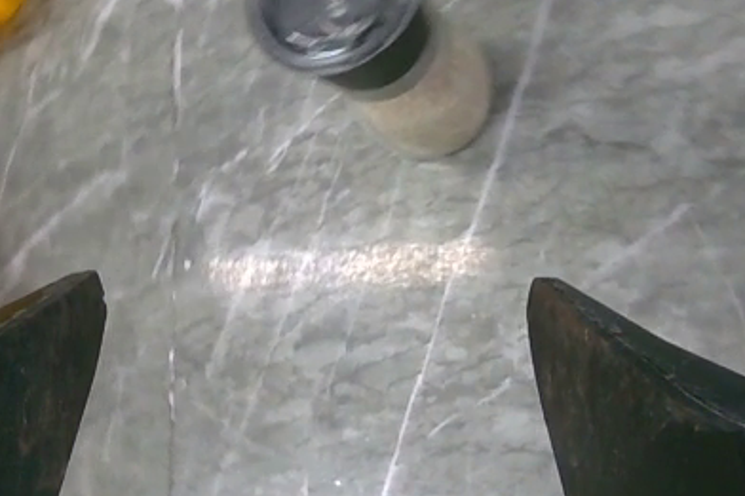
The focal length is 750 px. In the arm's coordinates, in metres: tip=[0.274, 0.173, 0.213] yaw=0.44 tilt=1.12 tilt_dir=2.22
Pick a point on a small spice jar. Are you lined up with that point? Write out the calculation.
Small spice jar: pixel (343, 12)
Spot straight below the gripper: (512, 330)
Gap right in the image: about -0.025 m
Gap up in the image: about 0.098 m
Image right, in the arm's axes = (cos(yaw), sin(yaw)) = (cos(0.44), sin(0.44)) = (0.905, 0.426)
Image up, in the arm's axes = (-sin(yaw), cos(yaw)) = (-0.426, 0.905)
Move = gap right * image right + gap up * image up = -0.025 * (0.905, 0.426) + 0.098 * (-0.426, 0.905) = (-0.064, 0.078) m
New position = tip + move = (0.274, 0.173) + (-0.064, 0.078) = (0.210, 0.251) m
Distance to move = sqrt((-0.064)^2 + 0.078^2) = 0.101 m
Lined up (within 0.02 m)? 0.101 >= 0.02, so no
